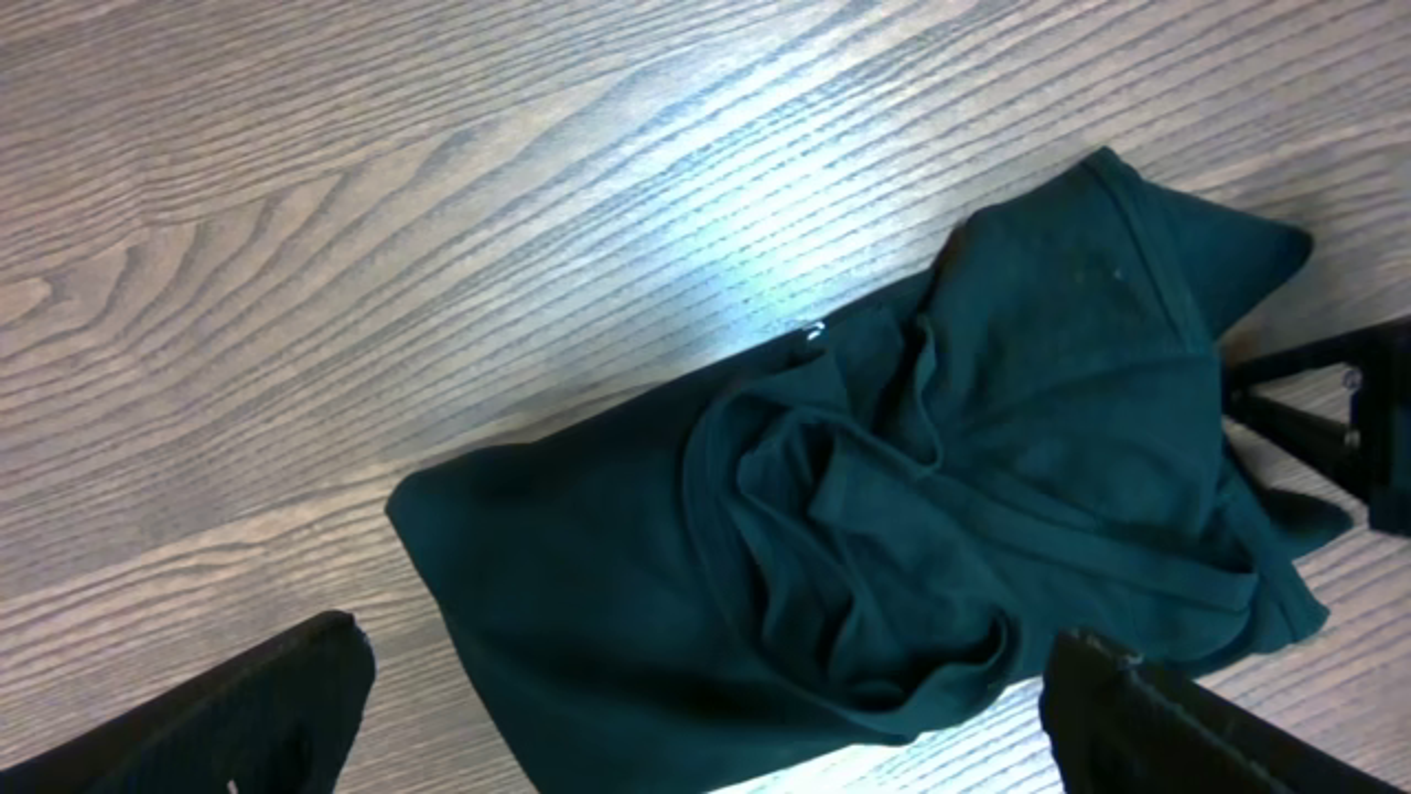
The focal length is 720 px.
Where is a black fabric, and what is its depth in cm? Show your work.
Location: (757, 574)
Opposite edges: (499, 726), (1217, 387)
Size in the image = √((1217 − 499)² + (726 − 387)²) = 794 px
Actual size ≈ 30.4 cm
Distance = focal length × actual size ÷ size in the image = 720 × 30.4 ÷ 794 = 27.6 cm
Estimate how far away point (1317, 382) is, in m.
0.316
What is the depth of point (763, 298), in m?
0.306
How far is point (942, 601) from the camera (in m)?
0.267
